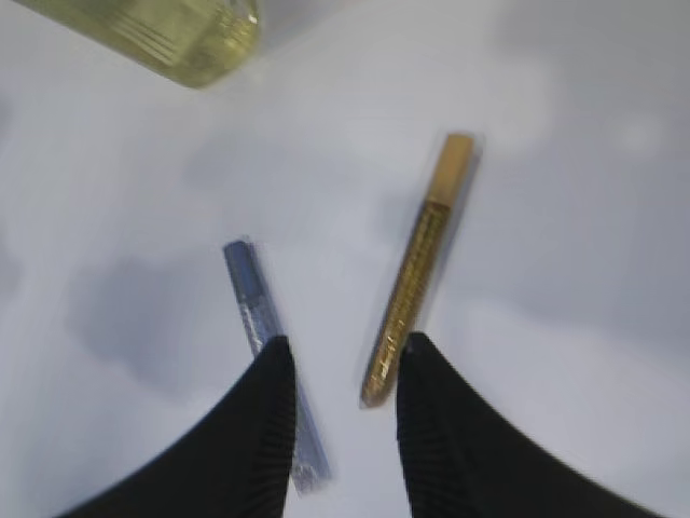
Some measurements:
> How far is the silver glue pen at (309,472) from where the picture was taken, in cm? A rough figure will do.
around 25 cm
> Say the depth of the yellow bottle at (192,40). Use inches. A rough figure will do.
around 11 in
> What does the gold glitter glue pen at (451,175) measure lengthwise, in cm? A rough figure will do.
around 13 cm
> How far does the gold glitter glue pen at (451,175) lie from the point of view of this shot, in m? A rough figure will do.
around 0.23 m
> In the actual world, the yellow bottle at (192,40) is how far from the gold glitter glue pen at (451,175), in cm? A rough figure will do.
around 15 cm
